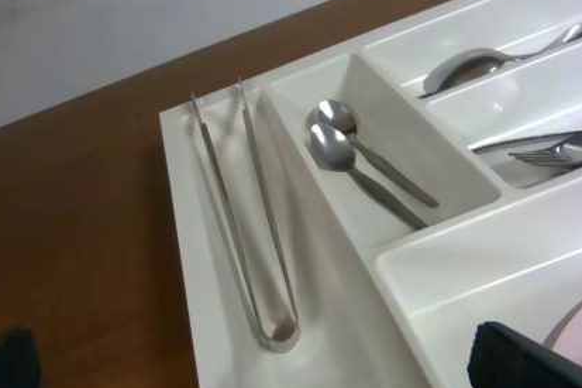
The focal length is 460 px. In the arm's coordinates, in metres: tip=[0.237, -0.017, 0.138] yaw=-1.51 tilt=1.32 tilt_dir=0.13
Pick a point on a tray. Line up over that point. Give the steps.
Tray: pixel (536, 241)
Spot straight below the gripper: below the image
Gap right in the image ~ 0.119 m
Gap up in the image ~ 0.115 m
Image right, in the arm's axes = (cos(yaw), sin(yaw)) = (cos(-1.51), sin(-1.51)) = (0.061, -0.998)
Image up, in the arm's axes = (-sin(yaw), cos(yaw)) = (0.998, 0.061)
Move = gap right * image right + gap up * image up = 0.119 * (0.061, -0.998) + 0.115 * (0.998, 0.061) = (0.122, -0.112) m
Goal = tip + move = (0.237, -0.017) + (0.122, -0.112) = (0.359, -0.129) m
Distance to move = sqrt(0.122**2 + (-0.112)**2) = 0.166 m
Lined up to begin with (within 0.02 m)? 0.166 >= 0.02, so no
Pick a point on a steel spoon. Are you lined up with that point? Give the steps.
Steel spoon: pixel (336, 114)
Spot straight below the gripper: below the image
Gap right in the image ~ 0.032 m
Gap up in the image ~ 0.289 m
Image right, in the arm's axes = (cos(yaw), sin(yaw)) = (cos(-1.51), sin(-1.51)) = (0.061, -0.998)
Image up, in the arm's axes = (-sin(yaw), cos(yaw)) = (0.998, 0.061)
Move = gap right * image right + gap up * image up = 0.032 * (0.061, -0.998) + 0.289 * (0.998, 0.061) = (0.290, -0.014) m
Goal = tip + move = (0.237, -0.017) + (0.290, -0.014) = (0.527, -0.031) m
Distance to move = sqrt(0.290**2 + (-0.014)**2) = 0.290 m
Lined up (within 0.02 m)? 0.290 >= 0.02, so no
